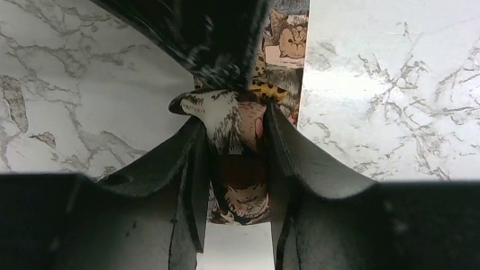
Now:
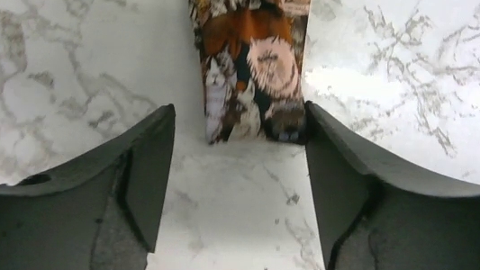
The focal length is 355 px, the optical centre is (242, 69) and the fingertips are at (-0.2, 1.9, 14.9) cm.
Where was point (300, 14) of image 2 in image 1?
[295, 68]
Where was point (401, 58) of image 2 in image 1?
[398, 102]
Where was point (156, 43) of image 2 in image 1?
[154, 100]
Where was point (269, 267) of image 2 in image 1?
out of view
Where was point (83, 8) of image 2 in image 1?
[81, 69]
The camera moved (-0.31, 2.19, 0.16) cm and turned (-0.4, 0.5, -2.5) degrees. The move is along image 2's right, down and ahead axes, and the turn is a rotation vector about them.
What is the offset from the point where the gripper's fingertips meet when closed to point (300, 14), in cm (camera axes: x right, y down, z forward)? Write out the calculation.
Same point in image 1: (295, 68)
Lens distortion: small
Corrected for the turn = (295, 68) rotated by (0.4, -0.5, 2.5) degrees = (292, 68)
Parallax in y = 68 - 14 = 54 px
Pixels from centre = 68 - 69 = -1 px
Depth = (focal length × move down - pixels from centre × move ahead) / parallax = (355 × 2.19 - (-1) × 0.16) / 54 = (777.45 - (-0.16)) / 54 = 777.61 / 54 = 14.4 cm
Right of the camera = (x - centre x) × depth / focal length = (300 - 242) × 14.4 / 355 = 2.4 cm
Down from the camera = (y - centre y) × depth / focal length = (14 - 69) × 14.4 / 355 = -2.2 cm
From the fingertips = (right, down, depth) - fingertips = (2.4, -2.2, 14.4) - (-0.2, 1.9, 14.9) = (2.6, -4.1, -0.5) cm
Is that point where the fingertips would close? no
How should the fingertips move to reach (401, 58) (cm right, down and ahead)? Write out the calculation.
Same point in image 1: (398, 102)
Lens distortion: small
Corrected for the turn = (398, 102) rotated by (0.4, -0.5, 2.5) degrees = (393, 106)
Parallax in y = 106 - 58 = 48 px
Pixels from centre = 106 - 69 = 37 px
Depth = (focal length × move down - pixels from centre × move ahead) / parallax = (355 × 2.19 - 37 × 0.16) / 48 = (777.45 - 5.92) / 48 = 771.53 / 48 = 16.1 cm
Right of the camera = (x - centre x) × depth / focal length = (401 - 242) × 16.1 / 355 = 7.2 cm
Down from the camera = (y - centre y) × depth / focal length = (58 - 69) × 16.1 / 355 = -0.5 cm
From the fingertips = (right, down, depth) - fingertips = (7.2, -0.5, 16.1) - (-0.2, 1.9, 14.9) = (7.4, -2.4, 1.2) cm
Is that point where the fingertips would close? no
